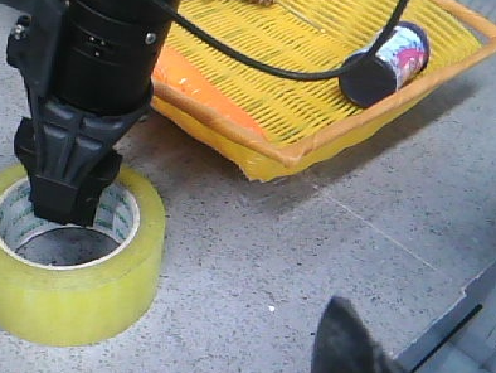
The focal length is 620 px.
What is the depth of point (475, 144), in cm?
49.7
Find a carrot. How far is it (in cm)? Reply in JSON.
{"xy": [174, 72], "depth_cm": 47.1}
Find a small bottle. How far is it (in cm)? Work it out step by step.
Location: (400, 59)
Opposite edges: (350, 100), (424, 34)
Apparent span = sqrt((424 - 350)**2 + (100 - 34)**2) = 99 px
Real span ~ 8.2 cm
Distance from the camera = focal length * real span / apparent span = 620 * 8.2 / 99 = 51.4 cm
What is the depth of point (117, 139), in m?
0.304
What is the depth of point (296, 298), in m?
0.373
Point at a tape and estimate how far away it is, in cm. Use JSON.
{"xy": [67, 305], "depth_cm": 31.5}
